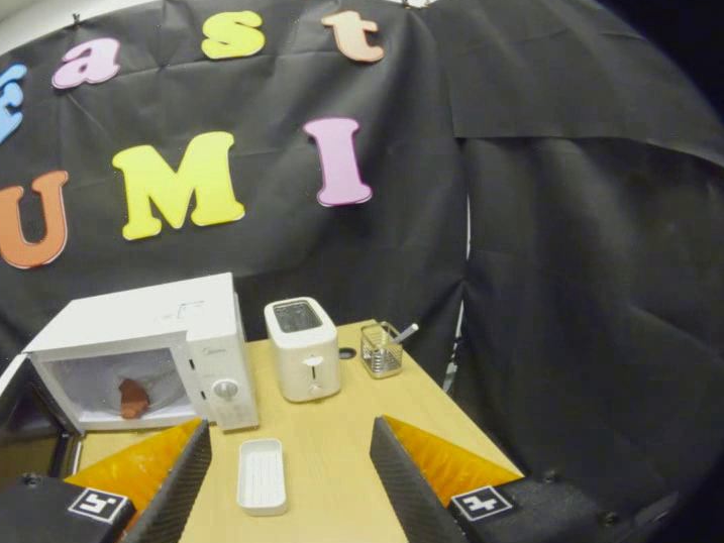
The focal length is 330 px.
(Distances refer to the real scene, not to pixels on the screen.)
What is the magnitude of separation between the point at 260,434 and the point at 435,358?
0.887 m

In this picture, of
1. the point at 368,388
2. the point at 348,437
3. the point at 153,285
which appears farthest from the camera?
the point at 153,285

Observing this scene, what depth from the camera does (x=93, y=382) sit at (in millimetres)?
493

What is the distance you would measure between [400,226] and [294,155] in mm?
415

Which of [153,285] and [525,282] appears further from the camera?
[525,282]

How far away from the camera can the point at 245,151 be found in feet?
2.737

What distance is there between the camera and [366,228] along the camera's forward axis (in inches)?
39.43

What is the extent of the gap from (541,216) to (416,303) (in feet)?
1.806

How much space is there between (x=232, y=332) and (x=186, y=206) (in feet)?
1.869

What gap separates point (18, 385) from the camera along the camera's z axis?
25.0 cm

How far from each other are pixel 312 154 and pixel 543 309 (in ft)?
2.828

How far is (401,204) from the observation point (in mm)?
1021

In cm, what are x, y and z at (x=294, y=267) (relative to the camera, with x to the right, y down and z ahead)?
(-20.1, -1.3, 94.8)

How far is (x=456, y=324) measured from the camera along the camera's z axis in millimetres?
1230

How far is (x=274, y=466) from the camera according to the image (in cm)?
41.5

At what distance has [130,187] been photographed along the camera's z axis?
0.718 metres

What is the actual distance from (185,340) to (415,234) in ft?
2.685

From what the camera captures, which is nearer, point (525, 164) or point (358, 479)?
point (358, 479)

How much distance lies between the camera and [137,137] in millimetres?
691

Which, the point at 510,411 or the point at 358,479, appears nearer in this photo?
the point at 358,479

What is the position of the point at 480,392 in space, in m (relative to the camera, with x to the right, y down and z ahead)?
(0.517, 0.534, 1.187)

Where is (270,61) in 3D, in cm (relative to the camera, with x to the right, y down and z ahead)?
(-22.3, -76.0, 77.8)

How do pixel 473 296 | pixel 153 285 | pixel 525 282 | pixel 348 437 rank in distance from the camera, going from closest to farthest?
pixel 348 437, pixel 153 285, pixel 525 282, pixel 473 296
